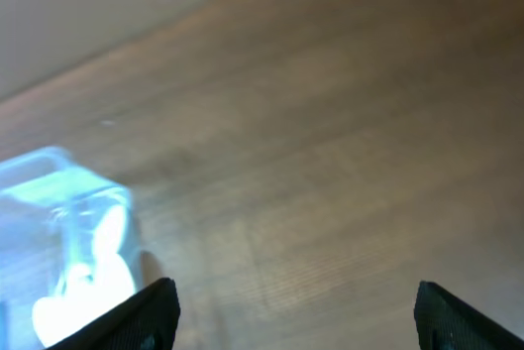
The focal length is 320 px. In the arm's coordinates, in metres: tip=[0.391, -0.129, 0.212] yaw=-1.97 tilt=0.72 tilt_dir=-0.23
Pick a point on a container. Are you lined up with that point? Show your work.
Container: pixel (62, 269)
Spot straight below the gripper: (329, 277)
Offset right in the image ≈ -0.295 m
Offset up in the image ≈ 0.005 m
Image right, in the arm's axes = (cos(yaw), sin(yaw)) = (cos(-1.97), sin(-1.97)) = (-0.389, -0.921)
Image up, in the arm's axes = (-sin(yaw), cos(yaw)) = (0.921, -0.389)
Move = offset right · image right + offset up · image up = -0.295 · (-0.389, -0.921) + 0.005 · (0.921, -0.389) = (0.119, 0.270) m
Target = tip + move = (0.391, -0.129) + (0.119, 0.270) = (0.510, 0.141) m
Distance to move = √(0.119² + 0.270²) = 0.295 m
Lined up (within 0.02 m)? 0.295 ≥ 0.02, so no
